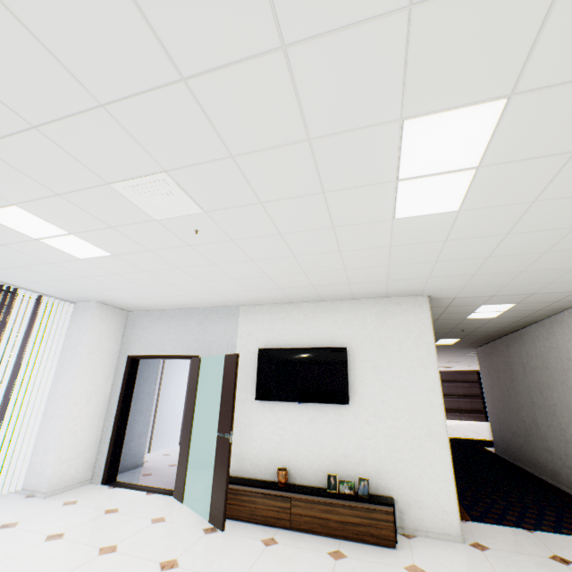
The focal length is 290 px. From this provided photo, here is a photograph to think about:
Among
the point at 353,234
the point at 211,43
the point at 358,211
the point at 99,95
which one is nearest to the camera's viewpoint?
the point at 211,43

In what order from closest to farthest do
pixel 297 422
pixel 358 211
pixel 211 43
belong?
pixel 211 43 < pixel 358 211 < pixel 297 422

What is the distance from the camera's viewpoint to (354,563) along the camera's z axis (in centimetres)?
285

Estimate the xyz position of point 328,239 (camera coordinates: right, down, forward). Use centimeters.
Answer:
(41, -46, 278)

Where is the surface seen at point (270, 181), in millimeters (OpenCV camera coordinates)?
(-111, -737, 2023)

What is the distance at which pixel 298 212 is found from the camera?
7.76 feet

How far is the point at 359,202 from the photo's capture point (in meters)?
2.22

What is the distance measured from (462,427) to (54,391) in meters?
16.6

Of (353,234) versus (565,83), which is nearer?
(565,83)

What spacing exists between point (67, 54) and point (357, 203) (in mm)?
1846

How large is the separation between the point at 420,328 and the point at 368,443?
177cm

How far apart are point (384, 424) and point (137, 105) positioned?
430 cm

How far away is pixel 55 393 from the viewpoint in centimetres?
477

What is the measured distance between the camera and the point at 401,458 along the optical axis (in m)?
3.73

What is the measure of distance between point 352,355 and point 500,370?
5805 millimetres

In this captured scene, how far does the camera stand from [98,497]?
428 centimetres

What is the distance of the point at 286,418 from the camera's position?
4.31 m

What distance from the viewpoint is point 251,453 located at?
4.29m

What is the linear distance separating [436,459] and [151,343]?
497 centimetres

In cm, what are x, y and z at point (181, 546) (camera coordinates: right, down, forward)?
(-111, 278, 305)

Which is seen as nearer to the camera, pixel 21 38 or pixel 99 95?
pixel 21 38

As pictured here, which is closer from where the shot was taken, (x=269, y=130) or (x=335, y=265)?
(x=269, y=130)

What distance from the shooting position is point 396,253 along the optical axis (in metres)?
3.02
